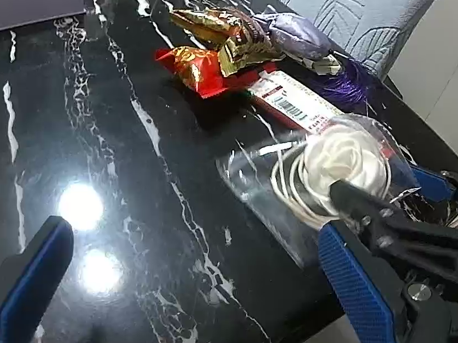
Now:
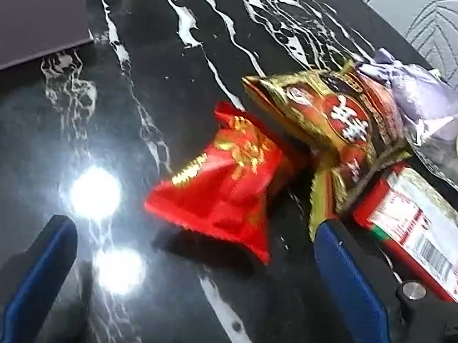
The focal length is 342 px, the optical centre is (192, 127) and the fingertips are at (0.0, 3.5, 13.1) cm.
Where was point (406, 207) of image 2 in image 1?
[269, 83]
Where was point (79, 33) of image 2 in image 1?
[78, 7]
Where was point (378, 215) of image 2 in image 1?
[250, 86]
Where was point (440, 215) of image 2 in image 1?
[299, 92]
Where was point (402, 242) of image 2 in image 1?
[263, 97]
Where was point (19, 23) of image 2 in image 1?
out of view
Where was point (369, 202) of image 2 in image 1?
[243, 80]
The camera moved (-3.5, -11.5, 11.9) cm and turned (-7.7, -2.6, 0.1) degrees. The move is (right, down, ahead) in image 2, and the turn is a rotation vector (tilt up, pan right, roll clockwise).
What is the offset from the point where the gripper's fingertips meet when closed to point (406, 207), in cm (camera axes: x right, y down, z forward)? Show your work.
Same point in image 1: (269, 83)
Lens distortion: too large to triangulate
Depth by eye ~ 14.9 cm
Right of the camera ~ 11.1 cm
Down from the camera ~ 4.2 cm
From the fingertips = (right, down, depth) - fingertips = (11.1, 4.2, 14.9) - (0.0, 3.5, 13.1) = (11.1, 0.7, 1.8) cm
Between the fingers? no
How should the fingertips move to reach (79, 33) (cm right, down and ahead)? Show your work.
Same point in image 1: (78, 7)
Lens distortion: too large to triangulate
Depth by eye ~ 21.0 cm
Right of the camera ~ -7.4 cm
Down from the camera ~ -6.1 cm
From the fingertips = (right, down, depth) - fingertips = (-7.4, -6.1, 21.0) - (0.0, 3.5, 13.1) = (-7.4, -9.6, 7.9) cm
Between the fingers? no
